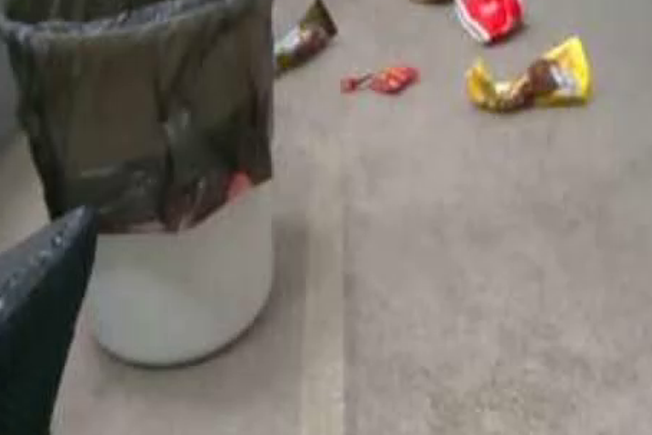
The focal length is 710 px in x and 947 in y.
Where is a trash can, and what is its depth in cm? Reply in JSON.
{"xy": [141, 39], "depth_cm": 52.8}
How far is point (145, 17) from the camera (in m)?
0.529
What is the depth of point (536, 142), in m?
0.926
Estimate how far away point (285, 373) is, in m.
0.642
